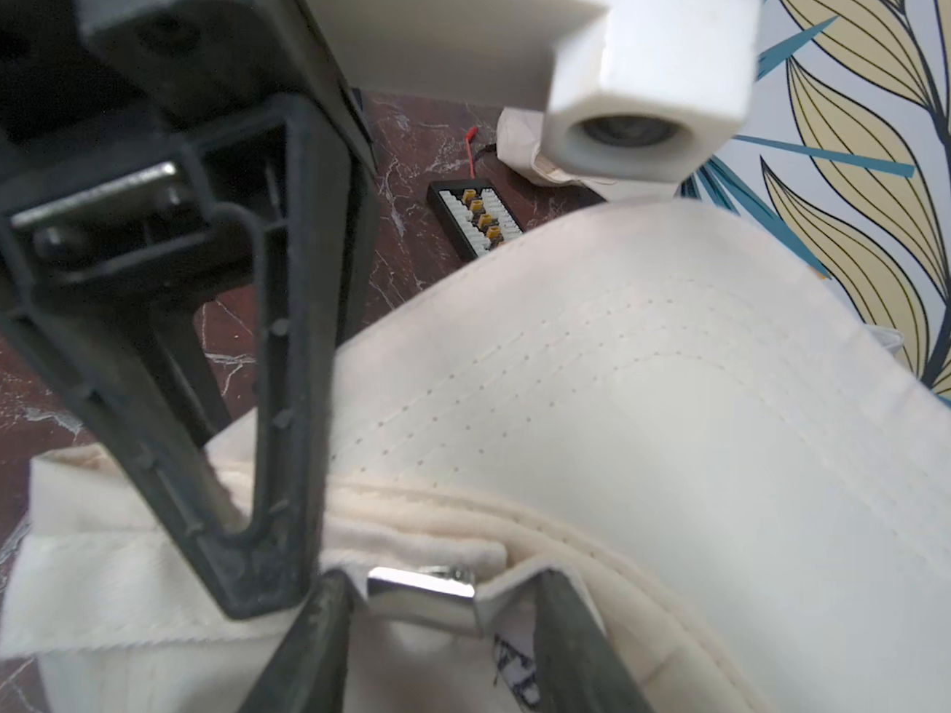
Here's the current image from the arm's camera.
<question>Along the gripper's axis, how far is the small connector board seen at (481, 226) ahead of the jaws? Round it.</question>
<answer>About 36 cm along the axis.</answer>
<question>how much do we shift the wrist sideways to center the fingers on the small connector board
Round it.</question>
<answer>Maybe 4 cm right.</answer>
